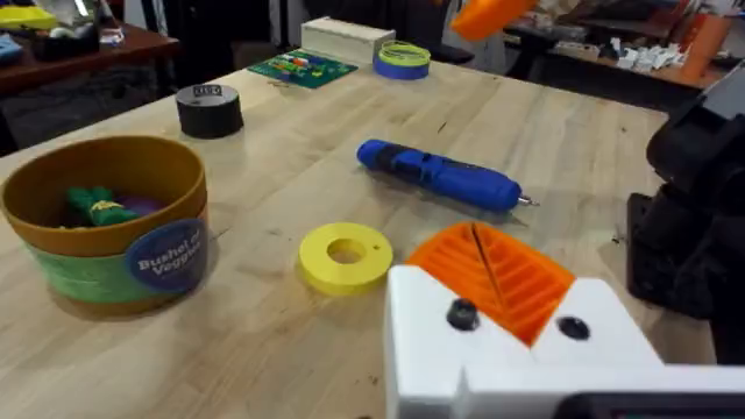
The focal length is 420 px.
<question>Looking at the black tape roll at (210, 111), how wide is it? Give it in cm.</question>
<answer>8.1</answer>
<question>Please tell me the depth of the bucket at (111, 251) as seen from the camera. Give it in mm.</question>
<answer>285</answer>
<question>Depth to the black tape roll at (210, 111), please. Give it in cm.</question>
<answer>57.0</answer>
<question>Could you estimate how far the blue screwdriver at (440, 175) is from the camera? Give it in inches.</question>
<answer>19.5</answer>
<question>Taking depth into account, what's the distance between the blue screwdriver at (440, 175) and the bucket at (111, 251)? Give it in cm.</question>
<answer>33.9</answer>
